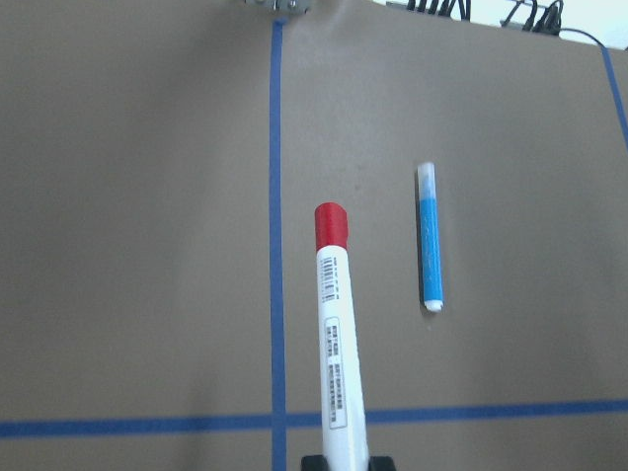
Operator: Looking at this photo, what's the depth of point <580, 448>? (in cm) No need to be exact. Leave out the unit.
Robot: 37
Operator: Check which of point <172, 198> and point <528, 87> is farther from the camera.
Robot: point <528, 87>
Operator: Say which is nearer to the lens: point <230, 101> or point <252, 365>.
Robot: point <252, 365>
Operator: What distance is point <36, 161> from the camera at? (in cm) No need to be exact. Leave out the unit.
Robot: 35
